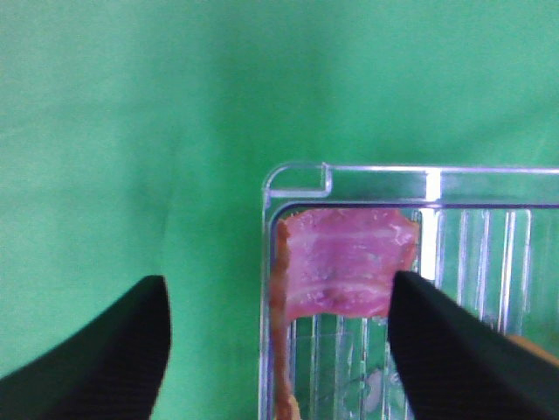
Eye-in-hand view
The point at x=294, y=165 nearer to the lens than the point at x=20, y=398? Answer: nope
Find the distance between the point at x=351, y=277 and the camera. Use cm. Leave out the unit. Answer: 19
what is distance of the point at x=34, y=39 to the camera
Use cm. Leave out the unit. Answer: 17
